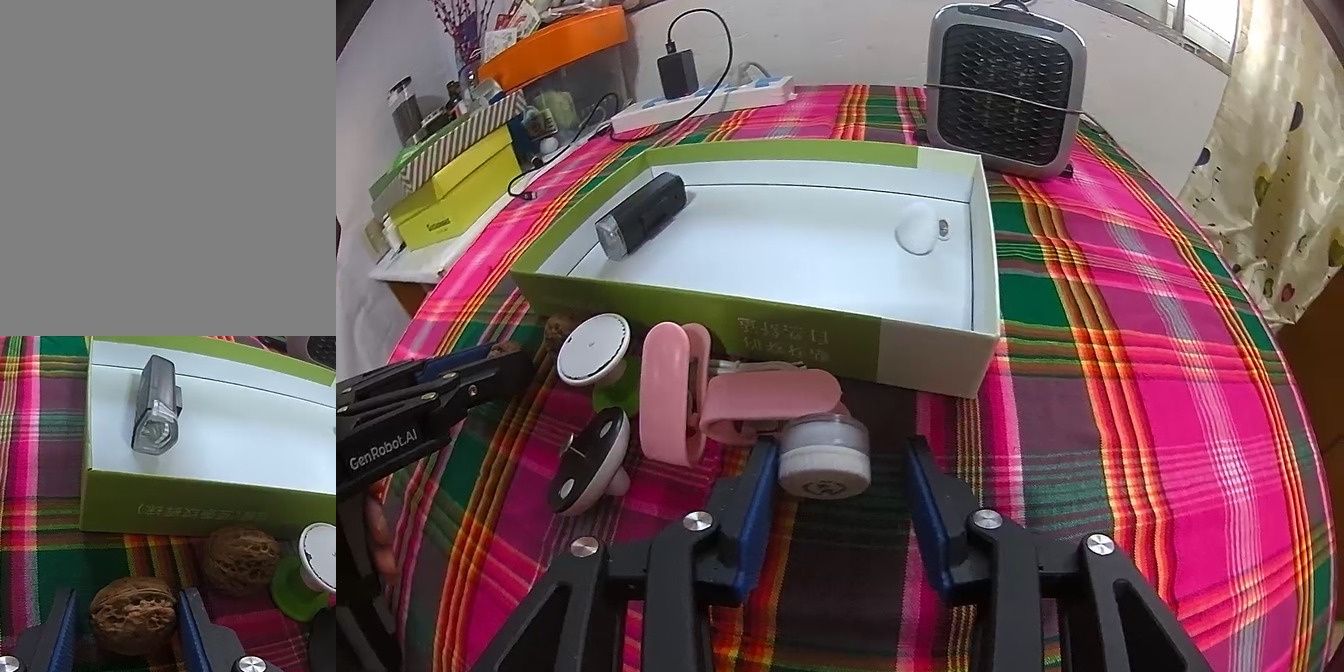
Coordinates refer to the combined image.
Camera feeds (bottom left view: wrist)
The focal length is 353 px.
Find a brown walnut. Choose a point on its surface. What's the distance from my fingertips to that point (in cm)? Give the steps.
Where the fingertips would meet: at (126, 600), depth ≈ 13.1 cm
Brown walnut: at (134, 614), depth ≈ 10.8 cm
Forward = object depth - fingertip depth = 10.8 - 13.1 = -2.3 cm
Right of the fingertips ≈ 0.2 cm
Down from the fingertips ≈ -0.1 cm
Distance = sqrt(forward^2 + right^2 + down^2) = sqrt((-2.3)^2 + 0.2^2 + (-0.1)^2) = 2.3 cm
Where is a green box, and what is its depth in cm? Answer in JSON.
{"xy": [243, 514], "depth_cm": 14.4}
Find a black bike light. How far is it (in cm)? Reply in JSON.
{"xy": [157, 403], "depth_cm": 16.7}
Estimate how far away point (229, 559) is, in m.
0.126
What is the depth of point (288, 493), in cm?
13.4
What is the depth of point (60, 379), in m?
0.218
